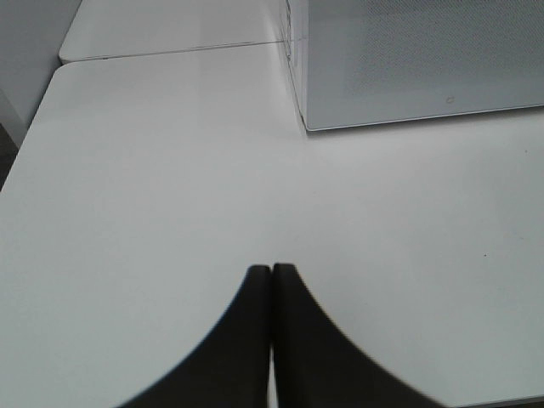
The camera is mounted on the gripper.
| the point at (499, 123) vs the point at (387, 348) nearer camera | the point at (387, 348) |
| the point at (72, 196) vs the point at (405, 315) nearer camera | the point at (405, 315) |
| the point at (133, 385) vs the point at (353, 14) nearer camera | the point at (133, 385) |
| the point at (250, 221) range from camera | 0.444 metres |
